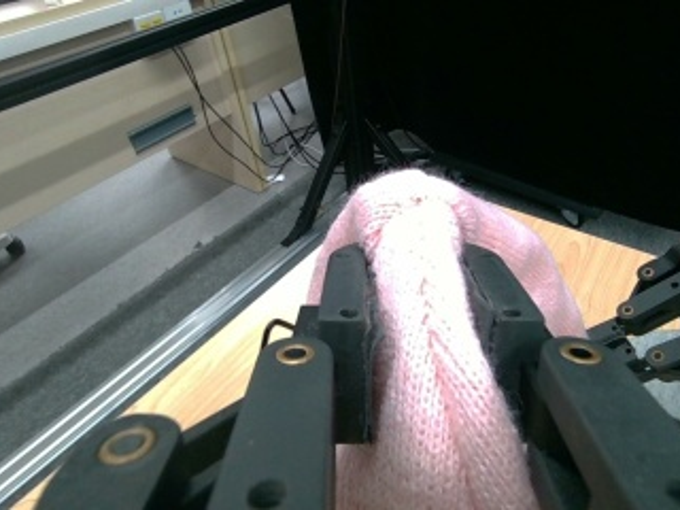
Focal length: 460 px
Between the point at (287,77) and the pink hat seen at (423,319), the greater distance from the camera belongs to the point at (287,77).
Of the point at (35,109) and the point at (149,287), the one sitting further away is the point at (149,287).
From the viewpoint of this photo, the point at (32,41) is 1009 mm away.
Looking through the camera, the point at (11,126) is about 1073 mm away.
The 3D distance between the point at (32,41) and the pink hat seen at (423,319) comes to 1233 mm.
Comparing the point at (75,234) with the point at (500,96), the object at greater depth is the point at (75,234).
